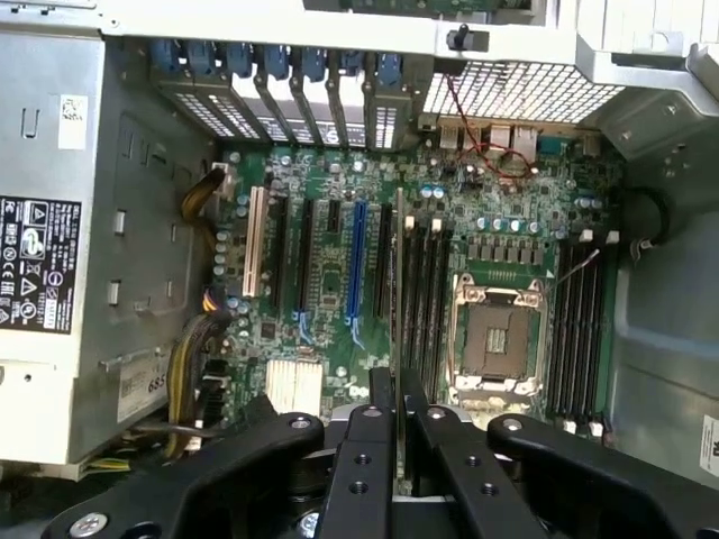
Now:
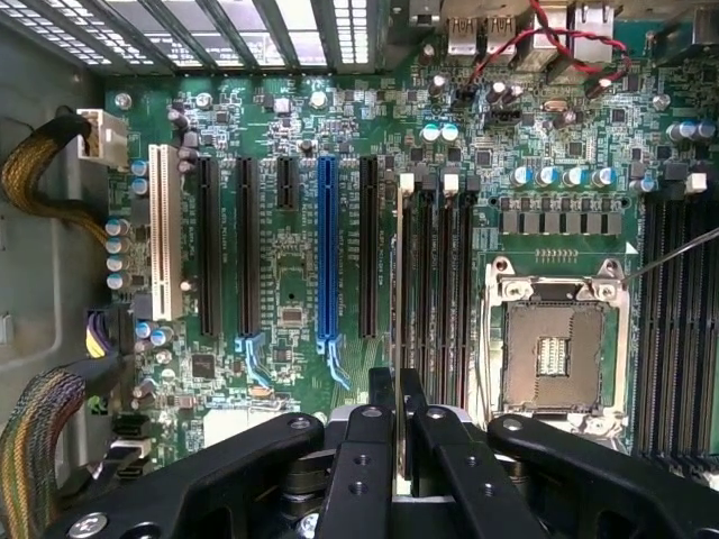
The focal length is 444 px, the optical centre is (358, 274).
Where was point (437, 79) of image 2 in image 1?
[432, 160]
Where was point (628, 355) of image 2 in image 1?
[545, 343]
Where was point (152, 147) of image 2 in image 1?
[253, 188]
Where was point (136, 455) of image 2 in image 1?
[219, 385]
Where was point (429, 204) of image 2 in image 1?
[422, 237]
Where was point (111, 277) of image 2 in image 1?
[216, 267]
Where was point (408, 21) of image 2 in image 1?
[417, 127]
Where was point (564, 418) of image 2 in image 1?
[502, 382]
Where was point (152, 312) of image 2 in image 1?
[241, 291]
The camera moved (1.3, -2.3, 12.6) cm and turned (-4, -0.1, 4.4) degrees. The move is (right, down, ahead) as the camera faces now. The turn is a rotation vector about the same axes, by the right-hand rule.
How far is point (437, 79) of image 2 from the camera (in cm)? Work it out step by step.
In image 1: (432, 160)
Lens distortion: small
Without the rotation = (432, 160) rotated by (4, 0.1, -4.4) degrees = (424, 121)
Shift in y = 121 - 79 = 42 px
Pixels from centre = 121 - 274 = -153 px
Depth = (focal length × move down - pixels from centre × move ahead) / shift = (444 × (-2.3) - (-153) × 12.6) / 42 = (-1021.2 - (-1927.8)) / 42 = 906.6 / 42 = 21.6 cm
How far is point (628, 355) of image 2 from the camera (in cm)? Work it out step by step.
In image 1: (545, 343)
Lens distortion: small
Without the rotation = (545, 343) rotated by (4, 0.1, -4.4) degrees = (548, 297)
Shift in x = 548 - 628 = -80 px
Pixels from centre = 548 - 358 = 190 px
Depth = (focal length × move right - pixels from centre × move ahead) / shift = (444 × 1.3 - 190 × 12.6) / (-80) = (577.2 - 2394) / (-80) = -1816.8 / (-80) = 22.7 cm
